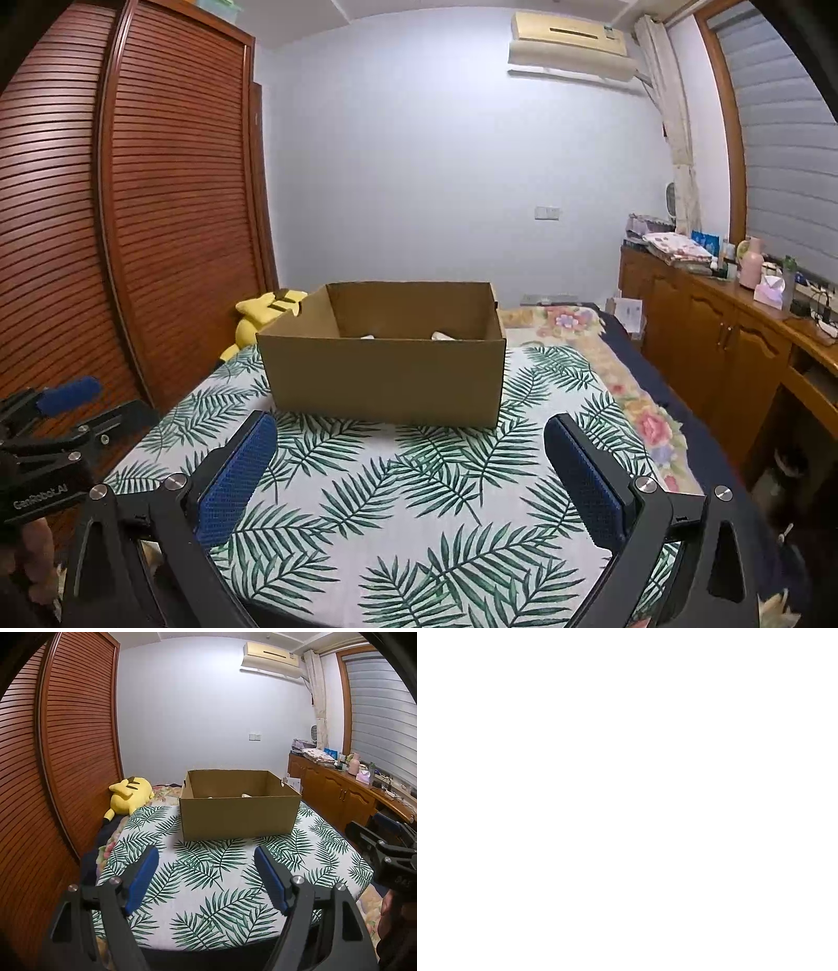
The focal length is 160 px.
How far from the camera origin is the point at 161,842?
0.40m

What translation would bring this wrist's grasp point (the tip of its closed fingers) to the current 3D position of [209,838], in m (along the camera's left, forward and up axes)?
(-0.007, 0.275, -0.050)

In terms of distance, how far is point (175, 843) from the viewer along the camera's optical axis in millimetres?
400

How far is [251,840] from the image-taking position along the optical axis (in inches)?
16.11

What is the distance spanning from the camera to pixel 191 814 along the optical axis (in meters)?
0.37

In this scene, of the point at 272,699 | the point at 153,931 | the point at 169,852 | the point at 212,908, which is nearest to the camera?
the point at 153,931

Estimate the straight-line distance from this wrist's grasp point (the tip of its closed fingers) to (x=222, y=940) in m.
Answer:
0.18

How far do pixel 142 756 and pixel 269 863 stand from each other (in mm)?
2271

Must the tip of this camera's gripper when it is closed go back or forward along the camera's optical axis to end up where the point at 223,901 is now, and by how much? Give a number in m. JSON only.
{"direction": "forward", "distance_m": 0.122}

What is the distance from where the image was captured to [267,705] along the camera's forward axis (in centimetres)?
181.1

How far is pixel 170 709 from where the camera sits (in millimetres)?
1771

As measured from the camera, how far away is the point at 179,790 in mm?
1429

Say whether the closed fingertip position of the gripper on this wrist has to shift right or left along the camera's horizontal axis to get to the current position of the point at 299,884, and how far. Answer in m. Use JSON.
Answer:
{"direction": "right", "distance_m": 0.050}

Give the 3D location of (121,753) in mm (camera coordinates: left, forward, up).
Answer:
(1223, 1969, 748)

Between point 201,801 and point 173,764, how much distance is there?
192.1 centimetres

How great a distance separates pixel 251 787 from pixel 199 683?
1855 millimetres

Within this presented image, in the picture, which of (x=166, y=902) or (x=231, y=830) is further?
(x=231, y=830)

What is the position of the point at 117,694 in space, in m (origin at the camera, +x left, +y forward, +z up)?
(1.244, 1.553, 1.530)

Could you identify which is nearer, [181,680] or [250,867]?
[250,867]

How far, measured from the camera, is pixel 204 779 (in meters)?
0.57

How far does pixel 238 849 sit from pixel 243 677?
2242mm

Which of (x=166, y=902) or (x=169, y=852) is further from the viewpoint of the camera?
(x=169, y=852)

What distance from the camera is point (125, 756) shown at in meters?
2.00

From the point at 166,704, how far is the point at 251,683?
118.8cm

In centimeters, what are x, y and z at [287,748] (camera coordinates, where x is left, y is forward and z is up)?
(-122.5, 212.1, 85.9)

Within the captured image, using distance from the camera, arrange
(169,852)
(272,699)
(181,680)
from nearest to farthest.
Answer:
(169,852), (181,680), (272,699)

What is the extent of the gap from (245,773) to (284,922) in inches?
19.43
